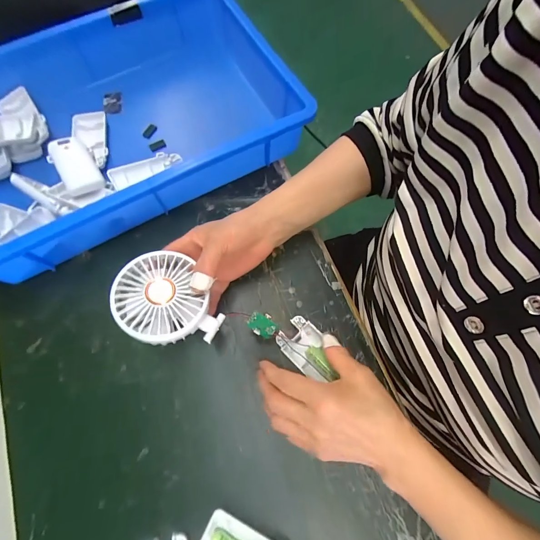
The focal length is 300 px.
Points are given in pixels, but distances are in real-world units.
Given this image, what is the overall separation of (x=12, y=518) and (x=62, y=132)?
0.505 meters

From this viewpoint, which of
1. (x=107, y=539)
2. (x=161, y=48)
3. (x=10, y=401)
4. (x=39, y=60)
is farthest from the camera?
(x=161, y=48)

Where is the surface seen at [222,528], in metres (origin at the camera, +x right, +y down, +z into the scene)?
(-0.044, 0.239, 0.277)

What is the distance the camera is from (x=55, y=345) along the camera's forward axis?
0.340 meters

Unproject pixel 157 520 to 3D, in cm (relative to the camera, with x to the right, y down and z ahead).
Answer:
(-10.5, 23.6, 28.1)

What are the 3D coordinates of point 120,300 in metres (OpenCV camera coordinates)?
(-0.134, 0.028, 0.268)

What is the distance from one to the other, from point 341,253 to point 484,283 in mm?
334

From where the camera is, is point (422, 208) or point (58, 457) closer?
point (422, 208)

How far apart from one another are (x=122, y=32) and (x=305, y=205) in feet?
1.243

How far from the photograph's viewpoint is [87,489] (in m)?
0.295

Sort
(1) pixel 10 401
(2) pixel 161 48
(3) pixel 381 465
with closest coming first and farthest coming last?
(3) pixel 381 465 → (1) pixel 10 401 → (2) pixel 161 48

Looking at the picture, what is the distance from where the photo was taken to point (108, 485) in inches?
11.63

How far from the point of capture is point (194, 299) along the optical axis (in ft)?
0.914

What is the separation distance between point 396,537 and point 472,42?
16.58 inches

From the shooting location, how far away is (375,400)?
247 millimetres

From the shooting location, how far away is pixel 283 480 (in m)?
0.298

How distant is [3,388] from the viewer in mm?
321

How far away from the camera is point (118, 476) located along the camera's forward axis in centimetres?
29.7

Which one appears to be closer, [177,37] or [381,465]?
[381,465]

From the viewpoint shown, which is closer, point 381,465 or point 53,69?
point 381,465

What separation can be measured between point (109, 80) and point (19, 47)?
0.352 feet

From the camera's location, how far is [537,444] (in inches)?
7.02

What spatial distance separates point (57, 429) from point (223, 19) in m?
0.584
